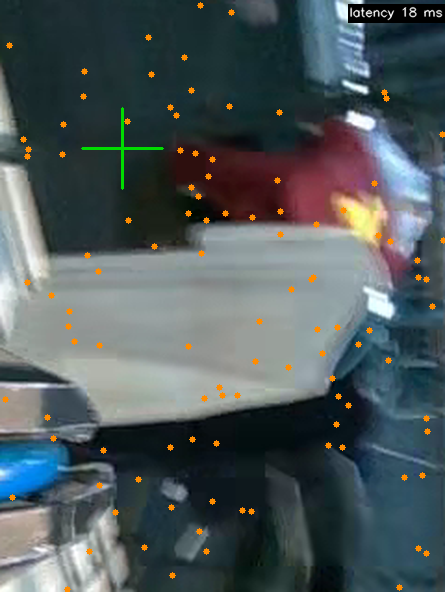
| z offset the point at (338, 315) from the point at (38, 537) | 39.3 inches. |
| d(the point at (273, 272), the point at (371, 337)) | 9.1 inches. |
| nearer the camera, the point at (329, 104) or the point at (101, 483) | The point at (101, 483). |
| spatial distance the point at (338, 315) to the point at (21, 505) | 40.0 inches. |
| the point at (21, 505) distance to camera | 3.2 inches. |
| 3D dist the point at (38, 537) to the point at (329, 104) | 41.2 inches. |
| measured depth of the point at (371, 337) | 41.4 inches. |
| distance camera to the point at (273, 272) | 48.1 inches. |
